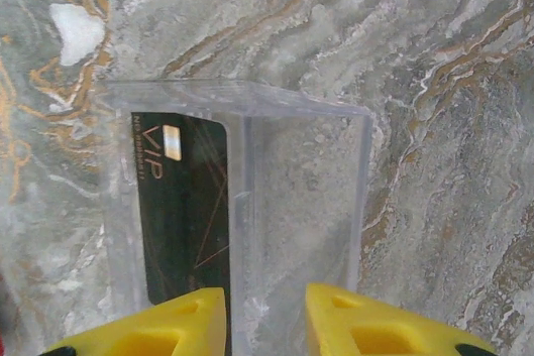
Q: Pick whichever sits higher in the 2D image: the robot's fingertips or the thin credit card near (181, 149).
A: In the 2D image, the thin credit card near (181, 149) appears higher than the robot's fingertips.
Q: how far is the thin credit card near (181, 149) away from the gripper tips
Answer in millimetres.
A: It's 62mm.
